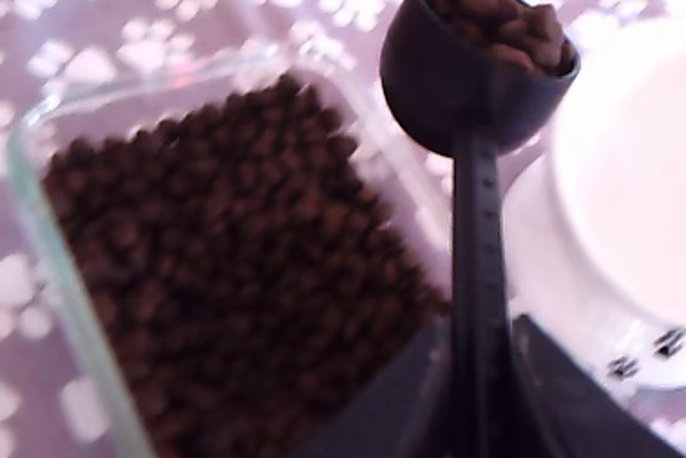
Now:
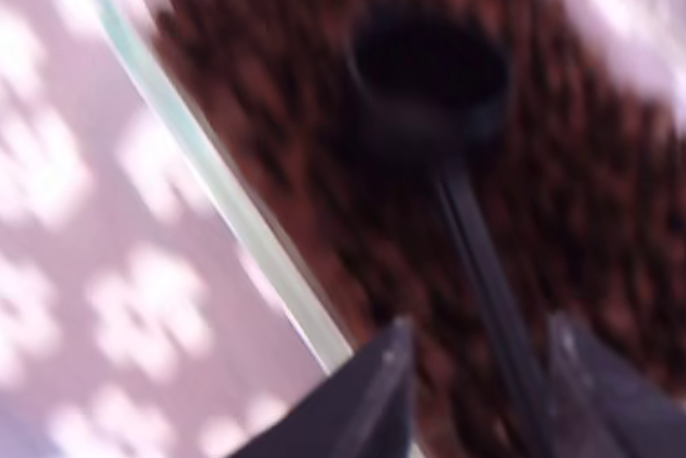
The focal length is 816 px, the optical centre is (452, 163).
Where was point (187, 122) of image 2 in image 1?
[61, 253]
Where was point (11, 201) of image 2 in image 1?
out of view
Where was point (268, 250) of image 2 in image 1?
[106, 369]
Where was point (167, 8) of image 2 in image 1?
[63, 163]
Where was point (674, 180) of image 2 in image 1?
hidden
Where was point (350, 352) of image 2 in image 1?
out of view
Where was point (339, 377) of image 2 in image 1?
on the gripper
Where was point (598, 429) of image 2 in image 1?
on the gripper
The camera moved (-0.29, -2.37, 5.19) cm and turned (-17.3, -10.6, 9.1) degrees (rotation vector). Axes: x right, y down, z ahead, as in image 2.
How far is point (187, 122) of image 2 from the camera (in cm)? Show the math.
Match in image 1: (61, 253)
Lens distortion: small
Without the rotation = (61, 253) rotated by (17.3, 10.6, -9.1) degrees = (231, 53)
Shift in y = 53 − 122 = -69 px
Pixels from centre = 53 − 163 = -110 px
Depth = (focal length × move down − pixels from centre × move ahead) / shift = (816 × (-2.37) − (-110) × 5.19) / (-69) = (-1933.92 − (-570.9)) / (-69) = -1363.02 / (-69) = 19.8 cm
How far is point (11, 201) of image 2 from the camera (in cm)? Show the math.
Match in image 1: out of view, so can't triangulate
Estimated depth ≈ 24.5 cm
